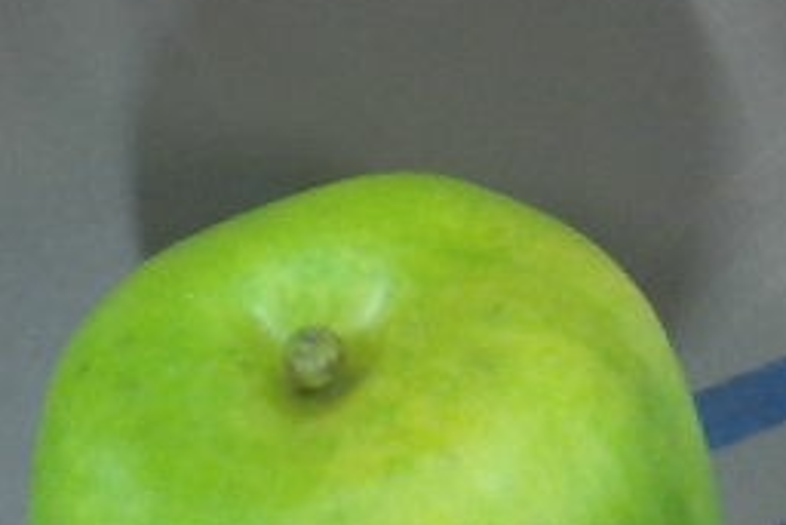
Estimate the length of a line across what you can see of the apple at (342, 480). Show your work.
Real span ≈ 7.7 cm
Edges: (35, 480), (710, 480)
Apparent span = 710 - 35 = 675 px
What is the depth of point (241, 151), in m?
0.209
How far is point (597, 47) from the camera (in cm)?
19.8
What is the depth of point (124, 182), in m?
0.212
